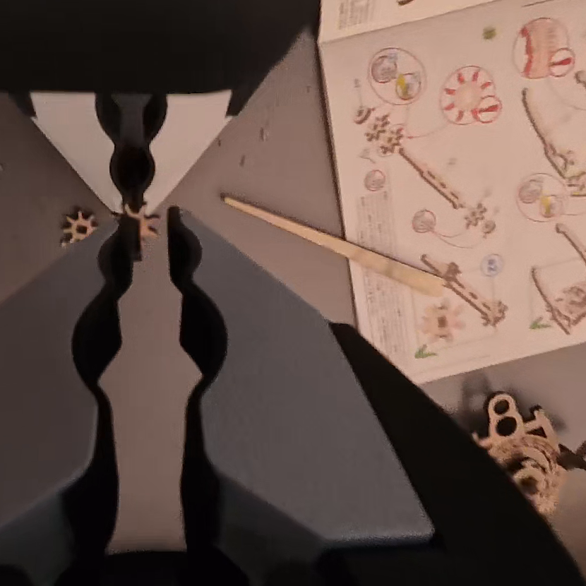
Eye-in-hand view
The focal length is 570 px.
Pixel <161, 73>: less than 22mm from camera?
no
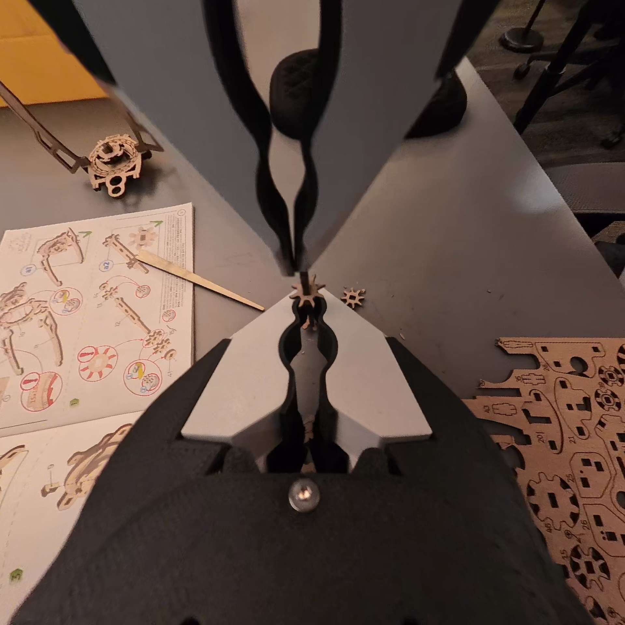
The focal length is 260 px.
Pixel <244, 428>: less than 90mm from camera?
yes
